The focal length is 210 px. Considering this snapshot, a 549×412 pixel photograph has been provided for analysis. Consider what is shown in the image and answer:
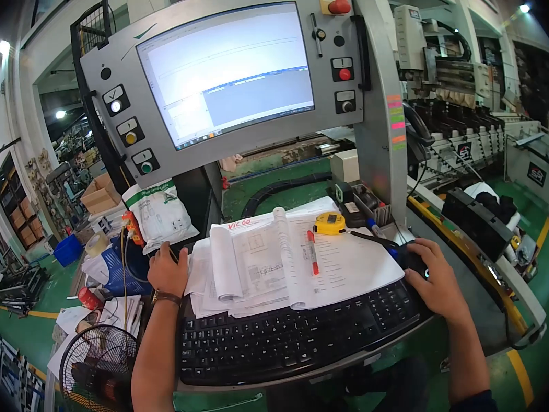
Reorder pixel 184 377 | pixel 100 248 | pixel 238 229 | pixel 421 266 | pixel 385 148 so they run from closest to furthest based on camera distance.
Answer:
pixel 184 377 → pixel 421 266 → pixel 385 148 → pixel 238 229 → pixel 100 248

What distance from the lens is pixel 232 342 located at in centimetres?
30.9

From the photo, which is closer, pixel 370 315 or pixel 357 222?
pixel 370 315

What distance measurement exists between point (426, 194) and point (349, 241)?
90.5cm

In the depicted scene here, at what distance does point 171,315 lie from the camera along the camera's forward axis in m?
0.342

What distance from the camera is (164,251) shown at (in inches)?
17.51

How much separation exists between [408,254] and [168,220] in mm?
729

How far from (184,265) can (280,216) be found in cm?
26.8

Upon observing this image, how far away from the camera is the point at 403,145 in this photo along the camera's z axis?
17.41 inches

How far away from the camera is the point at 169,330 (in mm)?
319

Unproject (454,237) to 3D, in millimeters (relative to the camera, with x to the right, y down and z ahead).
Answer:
(1015, 173, 863)

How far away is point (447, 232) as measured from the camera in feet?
3.015

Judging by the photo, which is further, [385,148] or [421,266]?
[385,148]

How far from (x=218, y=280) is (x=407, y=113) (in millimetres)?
638

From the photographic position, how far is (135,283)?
0.848 meters

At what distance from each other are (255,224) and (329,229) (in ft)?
0.681

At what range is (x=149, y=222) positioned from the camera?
0.652 meters

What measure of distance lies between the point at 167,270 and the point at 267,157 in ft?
11.659

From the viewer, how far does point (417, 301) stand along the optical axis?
0.929 feet

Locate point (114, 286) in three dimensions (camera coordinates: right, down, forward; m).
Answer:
(-0.824, 0.415, 0.800)

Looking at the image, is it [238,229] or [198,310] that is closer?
[198,310]

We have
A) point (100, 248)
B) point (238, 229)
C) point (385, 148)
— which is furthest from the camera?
point (100, 248)

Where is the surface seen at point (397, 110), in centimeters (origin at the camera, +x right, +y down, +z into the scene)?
(28.6, -22.3, 39.6)
